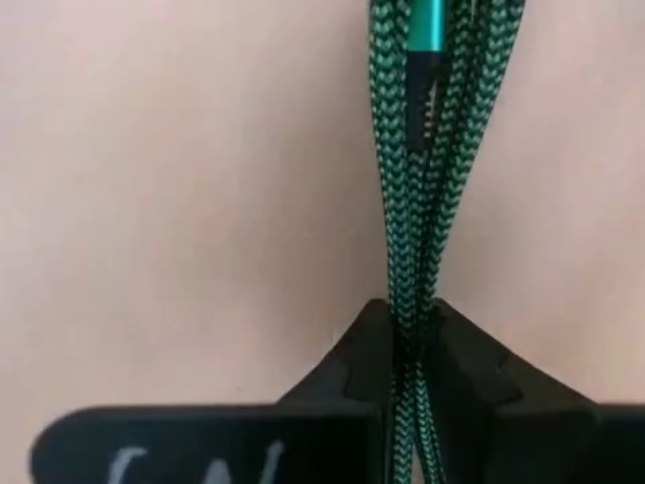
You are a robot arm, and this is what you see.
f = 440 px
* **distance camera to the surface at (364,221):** 0.112 m
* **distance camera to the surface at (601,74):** 0.106 m
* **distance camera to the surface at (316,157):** 0.109 m
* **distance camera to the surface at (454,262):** 0.115 m
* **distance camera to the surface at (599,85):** 0.106 m
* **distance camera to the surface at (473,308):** 0.117 m
